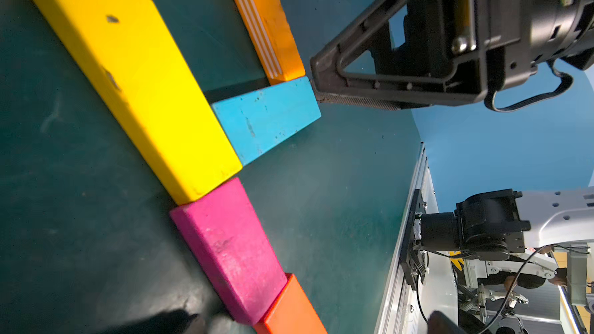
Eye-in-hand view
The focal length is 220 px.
- Camera distance of the orange bar at pixel [292, 331]? Use m. Round it. Leave out the unit.
= 0.12
- Camera distance of the magenta block at pixel [218, 223]? Use m. Round it. Leave out the unit.
= 0.09
- how much do i slide the jaws over and up or down so they're lined up on the magenta block at pixel [218, 223]
Use m. Round it. Leave out the unit. Positive means right and down.
= -0.04, -0.03
- Does the direction the gripper faces take it within 0.02 m of the orange bar at pixel [292, 331]? Answer yes or no.
= no
